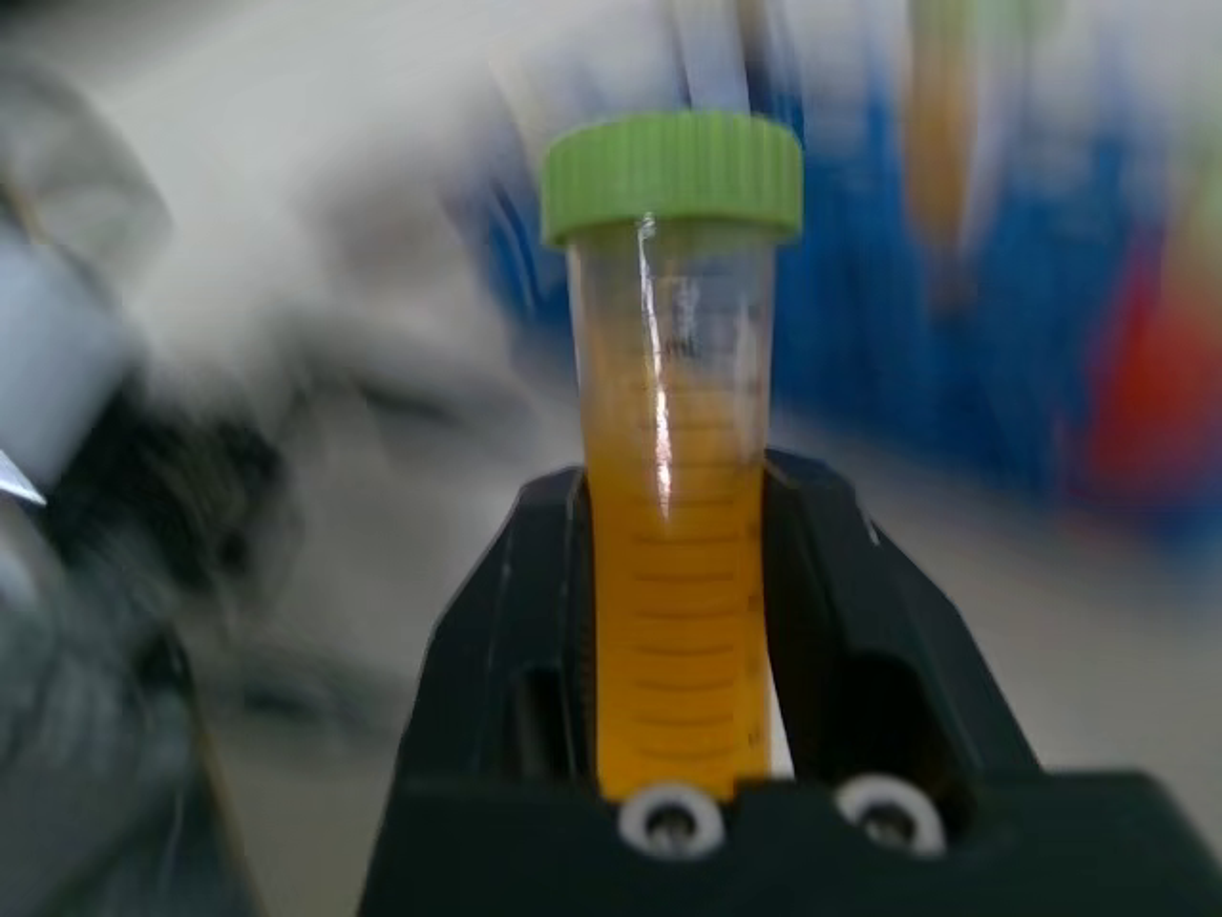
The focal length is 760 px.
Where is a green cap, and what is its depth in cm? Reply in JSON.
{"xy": [676, 163], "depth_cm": 8.2}
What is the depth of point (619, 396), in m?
0.093
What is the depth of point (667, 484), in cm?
9.3
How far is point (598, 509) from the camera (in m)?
0.097
